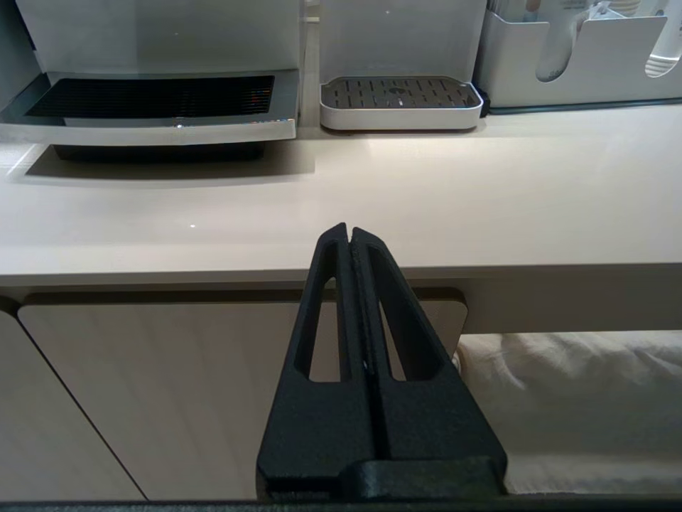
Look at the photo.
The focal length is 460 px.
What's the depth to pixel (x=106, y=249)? 0.390 m
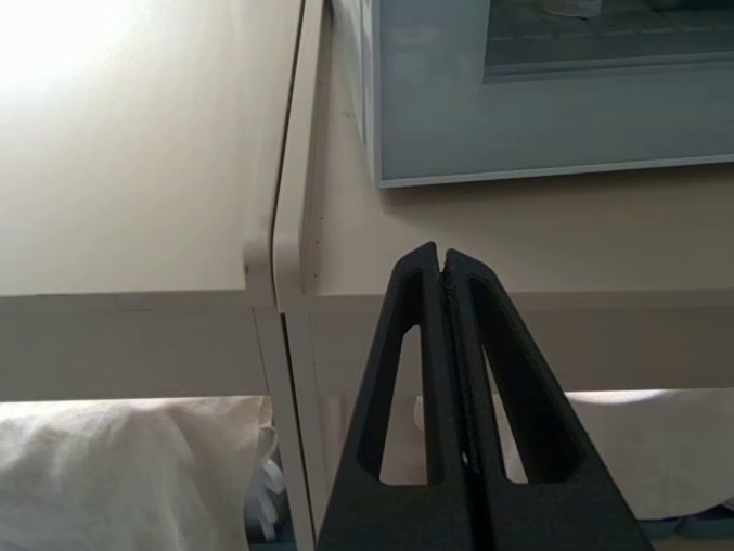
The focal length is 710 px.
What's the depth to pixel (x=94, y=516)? 0.700 m
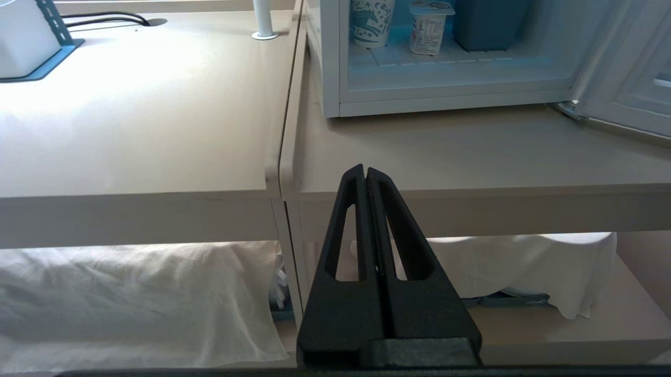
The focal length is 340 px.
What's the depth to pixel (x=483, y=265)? 0.694 m
